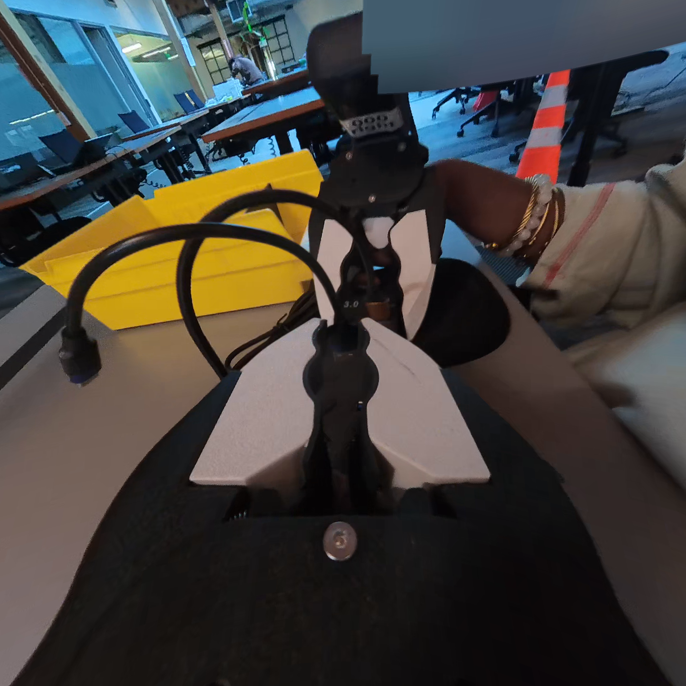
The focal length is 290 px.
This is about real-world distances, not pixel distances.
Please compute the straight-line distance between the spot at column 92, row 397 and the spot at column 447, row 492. 13.8 in
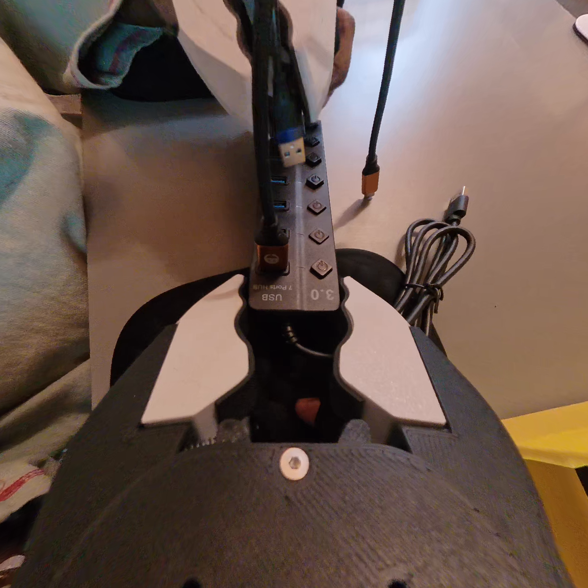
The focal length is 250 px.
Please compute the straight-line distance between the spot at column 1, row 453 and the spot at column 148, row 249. 8.2 in
